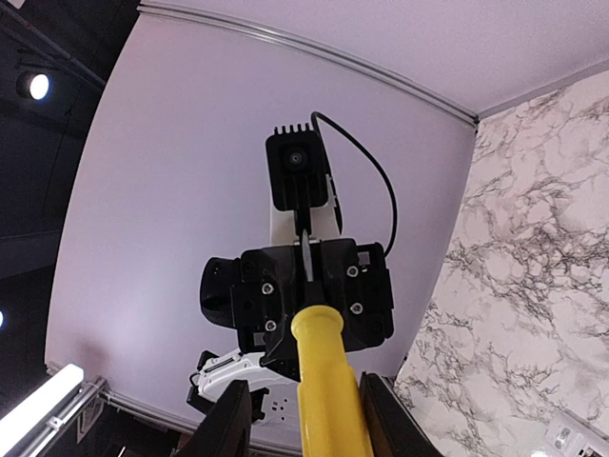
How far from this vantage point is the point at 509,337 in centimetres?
42.8

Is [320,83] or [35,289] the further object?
[35,289]

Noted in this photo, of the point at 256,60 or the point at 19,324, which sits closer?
the point at 256,60

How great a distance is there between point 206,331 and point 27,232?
267.6 centimetres

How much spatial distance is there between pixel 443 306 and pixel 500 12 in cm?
58.4

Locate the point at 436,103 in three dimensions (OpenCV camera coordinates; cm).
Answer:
(36.4, -32.1, 76.6)

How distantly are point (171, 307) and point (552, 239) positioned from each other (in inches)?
31.13

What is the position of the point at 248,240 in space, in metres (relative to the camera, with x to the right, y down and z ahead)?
(-0.111, 0.033, 0.748)

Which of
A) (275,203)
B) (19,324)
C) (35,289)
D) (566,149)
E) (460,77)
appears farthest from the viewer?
(35,289)

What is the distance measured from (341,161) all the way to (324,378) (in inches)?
28.04

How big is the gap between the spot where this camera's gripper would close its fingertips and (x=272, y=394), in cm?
47.2

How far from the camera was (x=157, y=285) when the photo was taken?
0.73 metres

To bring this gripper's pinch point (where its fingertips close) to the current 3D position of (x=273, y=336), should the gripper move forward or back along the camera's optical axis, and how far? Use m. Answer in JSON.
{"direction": "forward", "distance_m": 0.077}

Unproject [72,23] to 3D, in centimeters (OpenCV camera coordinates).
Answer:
(-187.8, -169.7, 193.4)

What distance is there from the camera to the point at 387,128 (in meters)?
0.77

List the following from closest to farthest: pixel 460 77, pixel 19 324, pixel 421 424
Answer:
1. pixel 421 424
2. pixel 460 77
3. pixel 19 324

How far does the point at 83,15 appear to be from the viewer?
201.2cm

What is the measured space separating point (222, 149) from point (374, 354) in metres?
0.63

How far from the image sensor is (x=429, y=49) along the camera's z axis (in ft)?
1.92

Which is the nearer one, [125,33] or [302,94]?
[302,94]

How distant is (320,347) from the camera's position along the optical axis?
0.10m

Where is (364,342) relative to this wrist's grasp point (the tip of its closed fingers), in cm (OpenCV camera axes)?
(3.6, 1.5, 8.3)

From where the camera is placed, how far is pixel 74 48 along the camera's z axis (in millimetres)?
2098

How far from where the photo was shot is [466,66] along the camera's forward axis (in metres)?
0.58

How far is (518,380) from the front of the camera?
1.224 feet

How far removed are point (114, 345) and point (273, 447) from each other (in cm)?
50.4

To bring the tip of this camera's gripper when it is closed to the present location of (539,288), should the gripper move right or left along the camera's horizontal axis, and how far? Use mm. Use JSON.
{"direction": "right", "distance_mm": 367}
